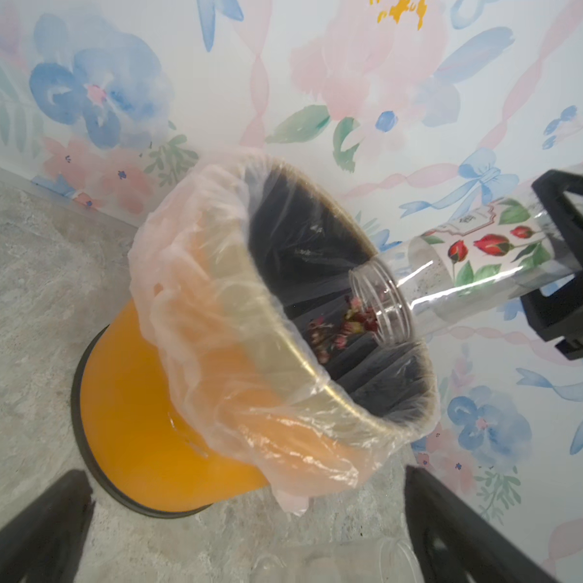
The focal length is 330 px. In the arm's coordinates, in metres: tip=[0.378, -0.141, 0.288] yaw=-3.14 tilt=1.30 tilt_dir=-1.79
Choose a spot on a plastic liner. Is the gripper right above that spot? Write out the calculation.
Plastic liner: at (247, 249)
Where the gripper would land: (29, 568)
Offset right in the picture ≈ 0.002 m
Offset up in the picture ≈ 0.106 m
Picture right, in the arm's axes = (cos(yaw), sin(yaw)) = (cos(-3.14), sin(-3.14)) = (-1.000, -0.002)
Picture up, in the arm's axes = (-sin(yaw), cos(yaw)) = (0.002, -1.000)
Move = offset right * picture right + offset up * picture up = 0.002 * (-1.000, -0.002) + 0.106 * (0.002, -1.000) = (-0.002, -0.106) m
Goal = tip + move = (0.378, -0.141) + (-0.002, -0.106) = (0.376, -0.247) m
Distance to move = sqrt((-0.002)^2 + (-0.106)^2) = 0.106 m
Lined up (within 0.02 m)? 0.106 >= 0.02, so no
